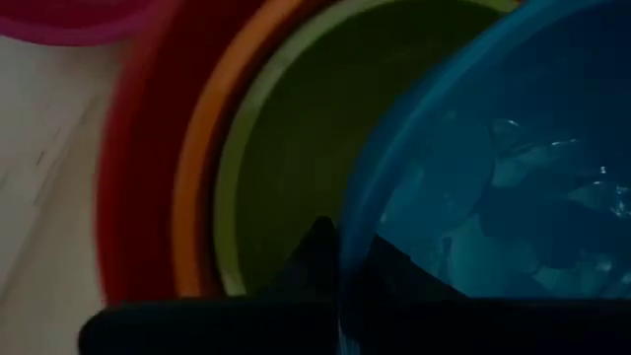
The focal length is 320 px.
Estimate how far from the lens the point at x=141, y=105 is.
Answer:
roughly 9 centimetres
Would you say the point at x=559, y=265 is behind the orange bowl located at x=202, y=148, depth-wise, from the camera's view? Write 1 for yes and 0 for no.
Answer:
1
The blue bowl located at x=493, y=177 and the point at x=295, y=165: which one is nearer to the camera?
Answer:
the blue bowl located at x=493, y=177
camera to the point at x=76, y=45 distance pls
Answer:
roughly 13 centimetres
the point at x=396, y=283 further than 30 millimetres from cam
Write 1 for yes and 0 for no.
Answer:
1
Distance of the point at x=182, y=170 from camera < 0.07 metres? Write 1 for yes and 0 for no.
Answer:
0
